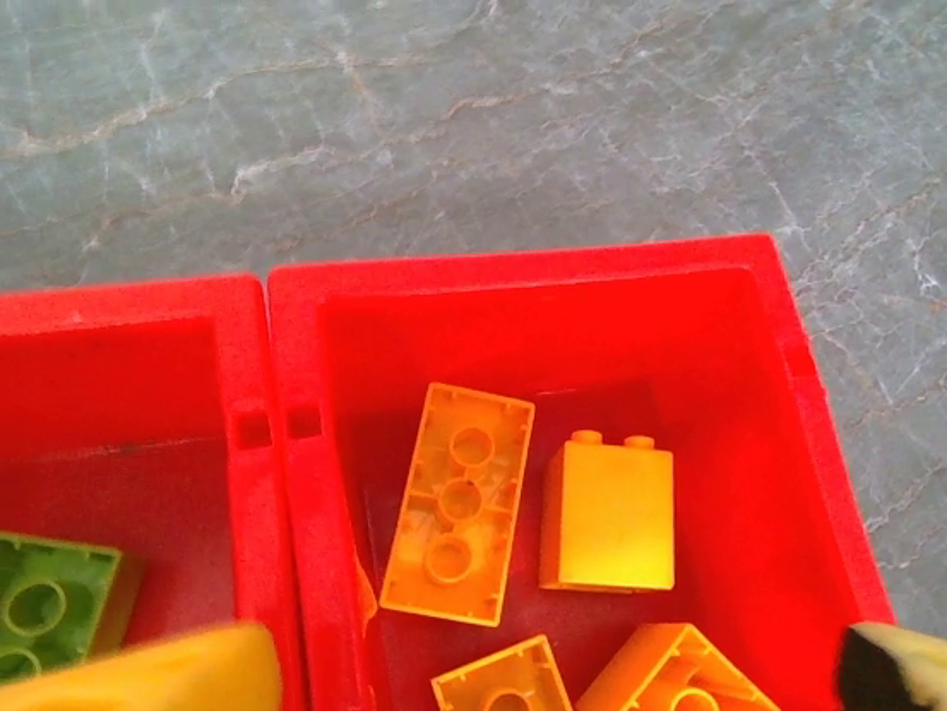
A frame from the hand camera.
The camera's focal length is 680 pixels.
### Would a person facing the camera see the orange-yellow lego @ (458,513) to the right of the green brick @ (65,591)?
No.

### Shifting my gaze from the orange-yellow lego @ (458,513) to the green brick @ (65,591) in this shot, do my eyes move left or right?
Left.

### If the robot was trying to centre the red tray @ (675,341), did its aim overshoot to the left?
Yes.

